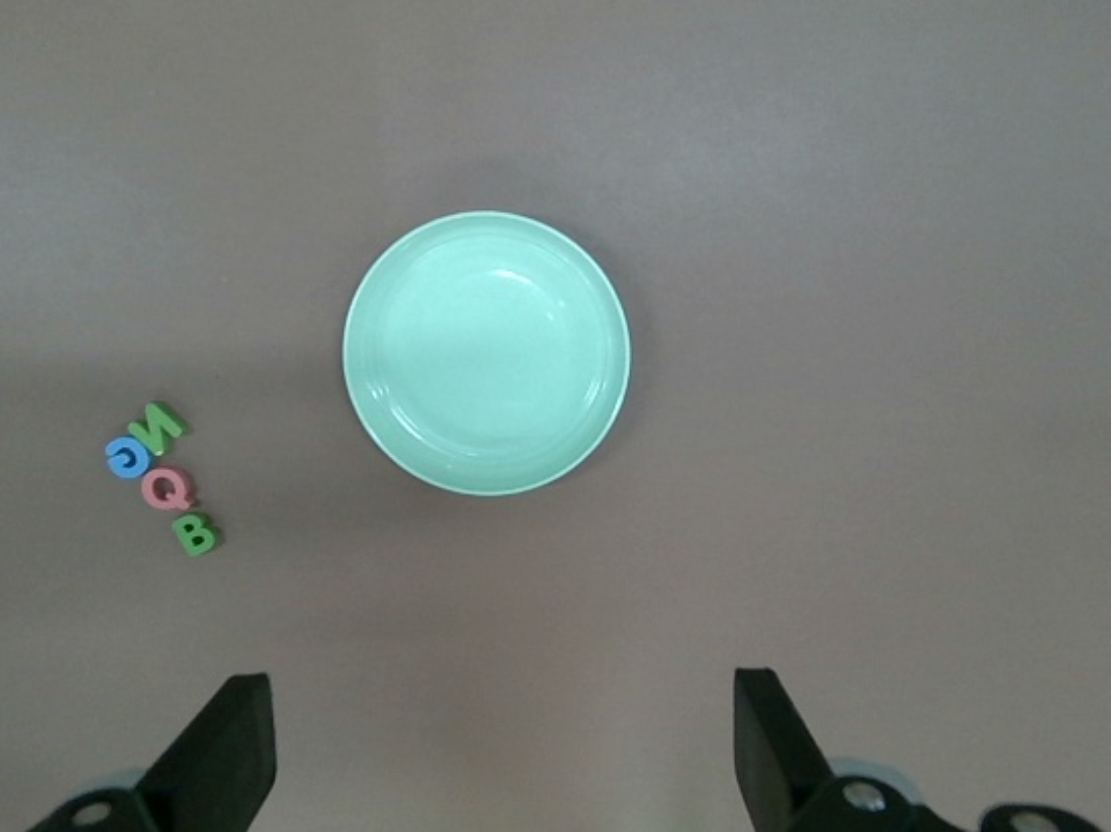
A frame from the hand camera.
In this image, is the green plate located at x=484, y=335 narrower than 390 millimeters? Return JSON. -> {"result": true}
Estimate the camera's range to the green plate located at x=484, y=335. Use mm. Return JSON. -> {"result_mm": 561}
